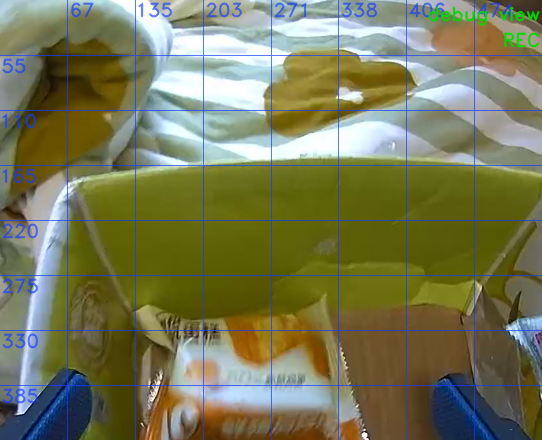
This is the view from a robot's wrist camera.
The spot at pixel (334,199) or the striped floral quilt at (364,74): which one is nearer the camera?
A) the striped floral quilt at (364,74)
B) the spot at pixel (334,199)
B
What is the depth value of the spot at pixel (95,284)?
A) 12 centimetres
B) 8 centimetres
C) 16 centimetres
C
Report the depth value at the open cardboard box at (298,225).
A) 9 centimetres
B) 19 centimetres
B
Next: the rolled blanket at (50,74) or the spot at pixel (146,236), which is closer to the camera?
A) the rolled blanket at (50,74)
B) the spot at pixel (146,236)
B
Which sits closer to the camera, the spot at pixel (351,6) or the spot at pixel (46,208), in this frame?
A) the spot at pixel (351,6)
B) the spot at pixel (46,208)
B
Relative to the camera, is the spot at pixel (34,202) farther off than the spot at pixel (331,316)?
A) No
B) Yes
B
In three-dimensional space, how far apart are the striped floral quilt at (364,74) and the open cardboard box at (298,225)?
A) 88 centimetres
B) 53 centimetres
B
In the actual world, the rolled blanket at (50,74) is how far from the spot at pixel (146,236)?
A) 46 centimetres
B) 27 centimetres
B
